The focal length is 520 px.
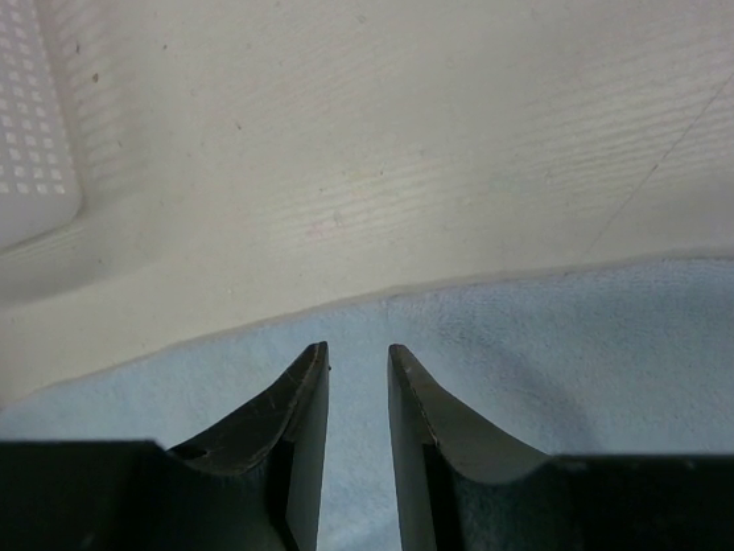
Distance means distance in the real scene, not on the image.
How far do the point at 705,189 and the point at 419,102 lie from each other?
0.116 m

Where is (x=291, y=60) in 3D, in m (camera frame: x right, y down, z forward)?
(-0.038, -0.107, 0.261)

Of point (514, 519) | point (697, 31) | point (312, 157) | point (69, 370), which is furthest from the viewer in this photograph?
point (69, 370)

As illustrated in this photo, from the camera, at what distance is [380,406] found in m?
0.264

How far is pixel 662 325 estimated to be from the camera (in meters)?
0.193

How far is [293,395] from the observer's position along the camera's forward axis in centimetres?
10.1

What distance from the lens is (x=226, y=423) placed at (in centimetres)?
8.8

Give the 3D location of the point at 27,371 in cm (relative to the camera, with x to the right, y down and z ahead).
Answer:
(-30.8, 8.7, 46.0)

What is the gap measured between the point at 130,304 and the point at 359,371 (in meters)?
0.190

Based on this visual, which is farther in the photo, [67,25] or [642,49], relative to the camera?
[67,25]

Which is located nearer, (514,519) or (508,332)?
(514,519)

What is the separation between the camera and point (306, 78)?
0.258m

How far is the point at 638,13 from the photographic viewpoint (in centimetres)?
18.3

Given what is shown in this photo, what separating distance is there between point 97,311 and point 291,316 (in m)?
0.189

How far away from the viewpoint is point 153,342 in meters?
0.355

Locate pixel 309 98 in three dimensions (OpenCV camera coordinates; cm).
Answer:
(-2.8, -8.7, 25.9)

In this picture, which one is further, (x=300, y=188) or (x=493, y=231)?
(x=300, y=188)

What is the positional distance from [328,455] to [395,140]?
0.173 m

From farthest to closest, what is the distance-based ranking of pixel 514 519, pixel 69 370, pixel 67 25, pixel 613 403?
pixel 69 370 > pixel 67 25 > pixel 613 403 > pixel 514 519

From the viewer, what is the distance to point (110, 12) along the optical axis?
0.326 m

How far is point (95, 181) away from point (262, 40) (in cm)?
17.2

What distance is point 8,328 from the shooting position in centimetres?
46.6
